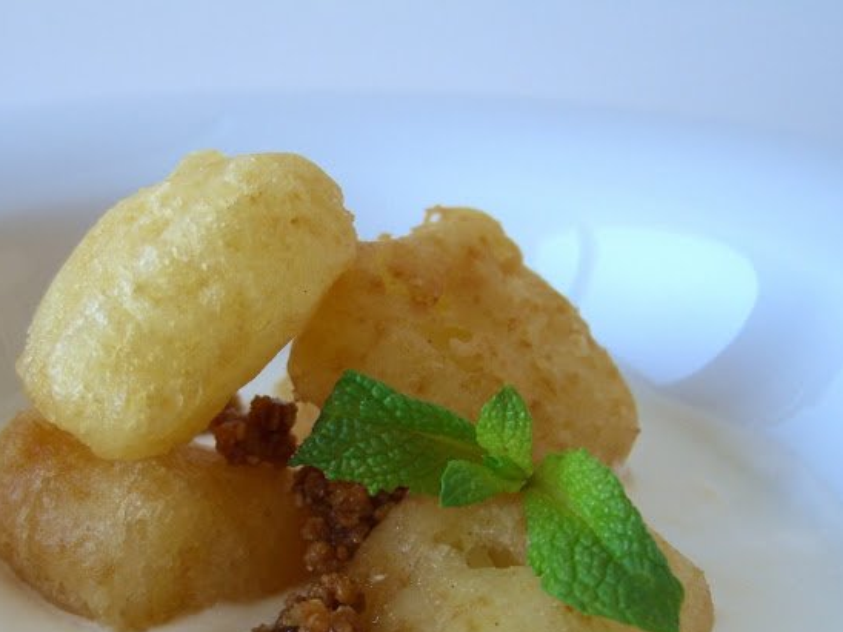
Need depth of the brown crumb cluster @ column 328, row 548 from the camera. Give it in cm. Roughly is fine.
25

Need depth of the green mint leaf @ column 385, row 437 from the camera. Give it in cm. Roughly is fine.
24

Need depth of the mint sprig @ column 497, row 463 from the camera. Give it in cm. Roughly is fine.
24

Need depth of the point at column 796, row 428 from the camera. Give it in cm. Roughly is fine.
31

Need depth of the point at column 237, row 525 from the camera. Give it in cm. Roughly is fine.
26

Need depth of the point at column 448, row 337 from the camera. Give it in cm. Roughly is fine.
26

